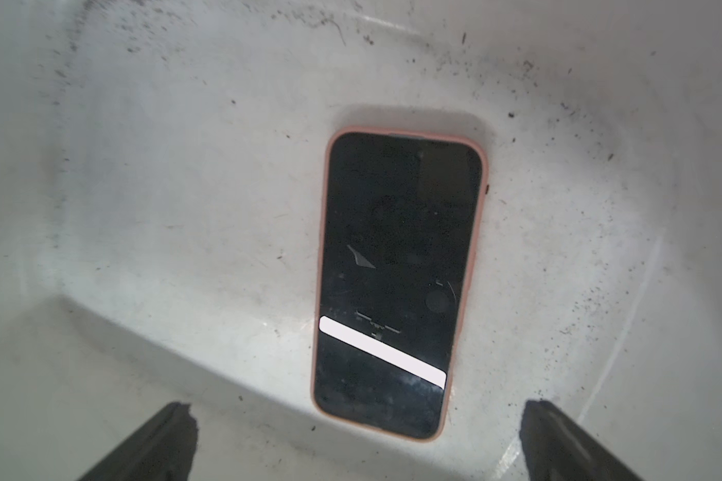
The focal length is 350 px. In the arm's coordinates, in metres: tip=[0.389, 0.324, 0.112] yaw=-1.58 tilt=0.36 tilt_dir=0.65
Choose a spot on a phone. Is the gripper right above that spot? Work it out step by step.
Phone: at (400, 282)
Where the gripper would land: (400, 278)
Offset right in the image ≈ 0.000 m
Offset up in the image ≈ -0.002 m
Image right, in the arm's axes = (cos(yaw), sin(yaw)) = (cos(-1.58), sin(-1.58)) = (-0.009, -1.000)
Image up, in the arm's axes = (-sin(yaw), cos(yaw)) = (1.000, -0.009)
Move = offset right · image right + offset up · image up = 0.000 · (-0.009, -1.000) + (-0.002) · (1.000, -0.009) = (-0.002, 0.000) m
Target = tip + move = (0.389, 0.324) + (-0.002, 0.000) = (0.387, 0.324) m
Length of the move = √((-0.002)² + 0.000²) = 0.002 m
Lined up (within 0.02 m)? 0.002 < 0.02, so yes
